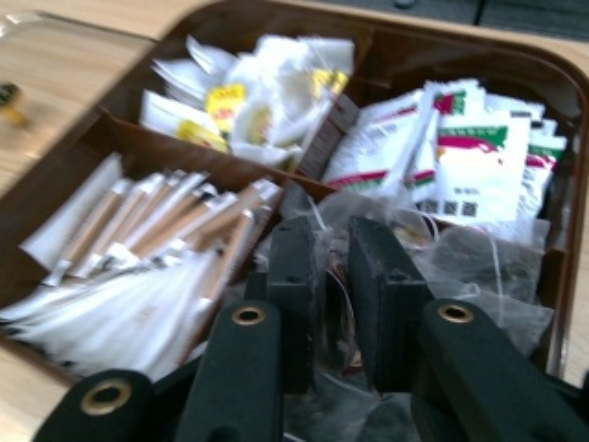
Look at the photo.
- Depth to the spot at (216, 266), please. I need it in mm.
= 181
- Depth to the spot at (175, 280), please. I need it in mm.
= 177
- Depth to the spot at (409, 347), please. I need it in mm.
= 77
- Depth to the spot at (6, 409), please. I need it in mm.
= 203
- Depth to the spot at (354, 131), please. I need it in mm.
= 258
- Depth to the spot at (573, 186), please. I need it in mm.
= 179
